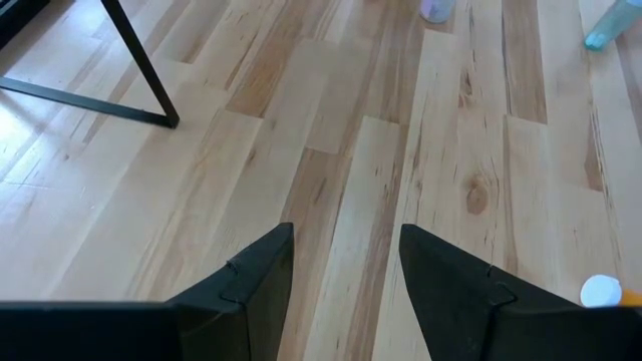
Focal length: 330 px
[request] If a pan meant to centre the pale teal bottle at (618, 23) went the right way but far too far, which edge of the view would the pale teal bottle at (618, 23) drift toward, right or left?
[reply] left
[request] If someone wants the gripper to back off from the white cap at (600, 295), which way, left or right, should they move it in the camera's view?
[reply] left
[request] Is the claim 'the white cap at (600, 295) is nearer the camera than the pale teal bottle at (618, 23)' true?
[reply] yes
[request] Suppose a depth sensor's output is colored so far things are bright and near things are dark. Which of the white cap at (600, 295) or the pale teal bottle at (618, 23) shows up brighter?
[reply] the pale teal bottle
